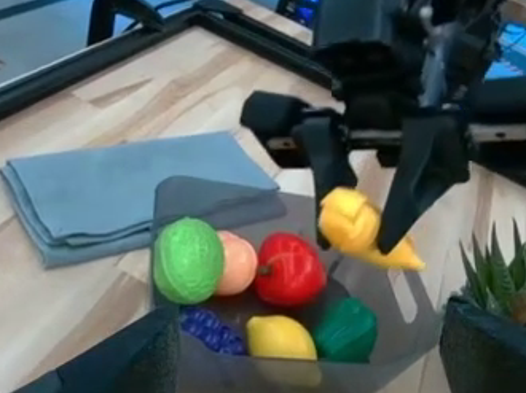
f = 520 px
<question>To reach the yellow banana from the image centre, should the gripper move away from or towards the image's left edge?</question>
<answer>Away from.</answer>
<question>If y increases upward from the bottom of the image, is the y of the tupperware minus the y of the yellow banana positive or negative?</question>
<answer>Negative.</answer>
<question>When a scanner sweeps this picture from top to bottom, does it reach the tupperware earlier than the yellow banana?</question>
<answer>No.</answer>
